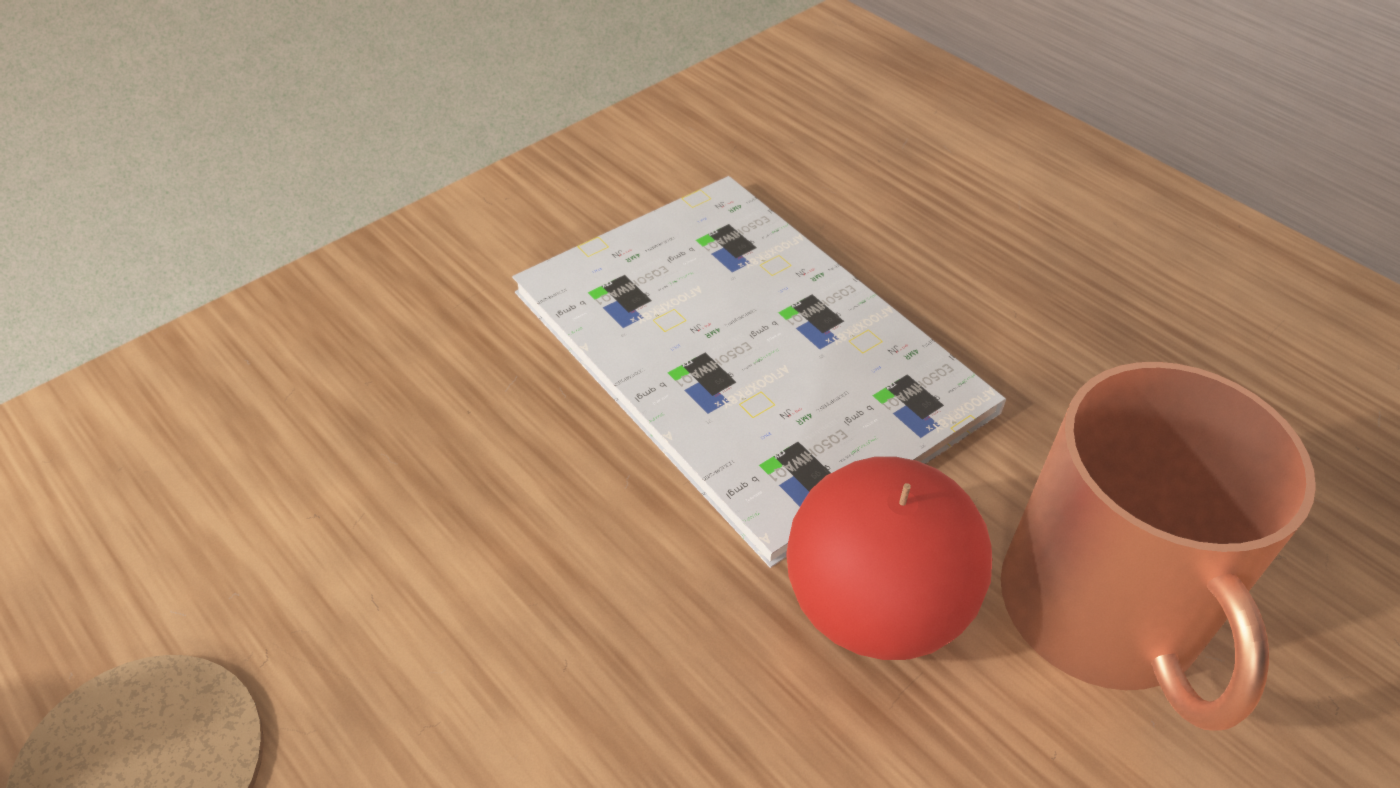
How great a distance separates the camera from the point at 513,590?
44.3 cm

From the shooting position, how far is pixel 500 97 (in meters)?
2.302

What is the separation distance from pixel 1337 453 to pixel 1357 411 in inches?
1.30

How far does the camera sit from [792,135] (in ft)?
2.161

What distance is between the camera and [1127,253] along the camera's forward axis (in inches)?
23.23

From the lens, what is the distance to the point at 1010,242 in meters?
0.595

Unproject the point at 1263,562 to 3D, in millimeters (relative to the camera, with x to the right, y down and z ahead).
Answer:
(189, 57, 356)

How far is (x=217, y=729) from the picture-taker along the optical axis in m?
0.397

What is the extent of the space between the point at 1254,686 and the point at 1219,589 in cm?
3.2

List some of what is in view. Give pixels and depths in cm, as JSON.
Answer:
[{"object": "book", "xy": [751, 355], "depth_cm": 51.8}]

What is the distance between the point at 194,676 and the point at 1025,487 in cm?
35.8

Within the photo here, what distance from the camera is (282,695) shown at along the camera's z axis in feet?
1.348

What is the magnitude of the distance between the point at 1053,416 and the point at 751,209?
199 mm

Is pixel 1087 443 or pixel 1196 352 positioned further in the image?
pixel 1196 352

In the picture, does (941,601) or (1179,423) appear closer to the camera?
(941,601)

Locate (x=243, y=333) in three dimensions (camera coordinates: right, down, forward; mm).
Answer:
(-232, -31, 539)

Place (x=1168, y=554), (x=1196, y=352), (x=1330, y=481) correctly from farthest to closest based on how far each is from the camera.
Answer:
1. (x=1196, y=352)
2. (x=1330, y=481)
3. (x=1168, y=554)

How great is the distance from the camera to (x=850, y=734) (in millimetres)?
404
